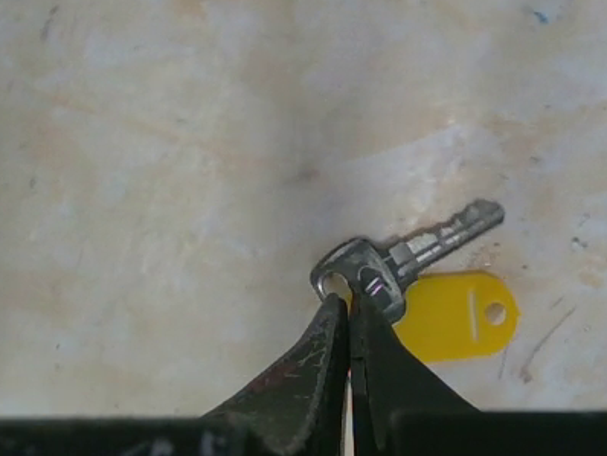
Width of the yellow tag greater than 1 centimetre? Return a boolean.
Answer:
True
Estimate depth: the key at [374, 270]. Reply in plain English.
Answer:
15.7 centimetres from the camera.
